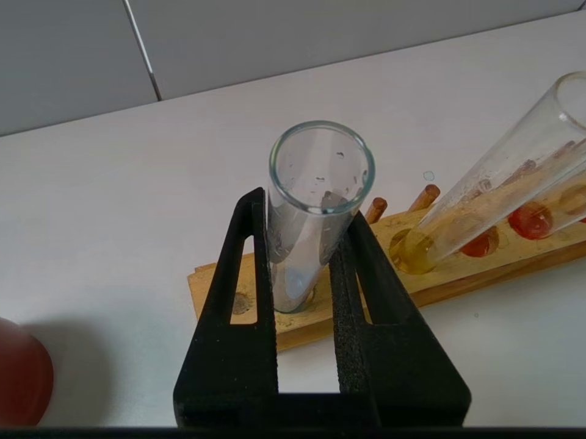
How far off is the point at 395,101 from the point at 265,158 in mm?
126

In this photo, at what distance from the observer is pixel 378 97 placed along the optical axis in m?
0.34

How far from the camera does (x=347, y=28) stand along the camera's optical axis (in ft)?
1.08

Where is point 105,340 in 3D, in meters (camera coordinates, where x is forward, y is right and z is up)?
(0.244, -0.121, -0.078)

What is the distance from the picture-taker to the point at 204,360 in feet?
0.24

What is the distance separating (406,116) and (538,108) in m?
0.25

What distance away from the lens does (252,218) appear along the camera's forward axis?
0.12 m

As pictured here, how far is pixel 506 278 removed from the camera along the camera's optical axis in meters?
0.27

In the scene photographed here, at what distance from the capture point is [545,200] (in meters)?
0.19

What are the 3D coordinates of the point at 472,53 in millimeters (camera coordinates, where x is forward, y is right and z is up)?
(374, 164, 153)

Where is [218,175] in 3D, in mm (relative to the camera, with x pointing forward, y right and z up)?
(302, -58, 34)

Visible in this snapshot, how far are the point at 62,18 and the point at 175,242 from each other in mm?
163

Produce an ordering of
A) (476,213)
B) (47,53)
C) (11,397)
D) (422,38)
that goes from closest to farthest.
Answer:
(476,213)
(11,397)
(47,53)
(422,38)

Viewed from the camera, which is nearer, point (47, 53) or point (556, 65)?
point (47, 53)

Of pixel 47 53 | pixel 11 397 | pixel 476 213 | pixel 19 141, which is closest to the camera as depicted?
pixel 476 213

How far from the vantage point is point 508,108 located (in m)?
0.35

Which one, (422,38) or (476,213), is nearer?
(476,213)

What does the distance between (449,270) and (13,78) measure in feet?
1.01

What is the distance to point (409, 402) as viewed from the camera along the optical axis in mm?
68

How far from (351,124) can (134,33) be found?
0.18m

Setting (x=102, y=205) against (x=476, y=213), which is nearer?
(x=476, y=213)

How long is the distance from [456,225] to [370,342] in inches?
3.13

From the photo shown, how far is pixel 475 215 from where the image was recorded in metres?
0.13
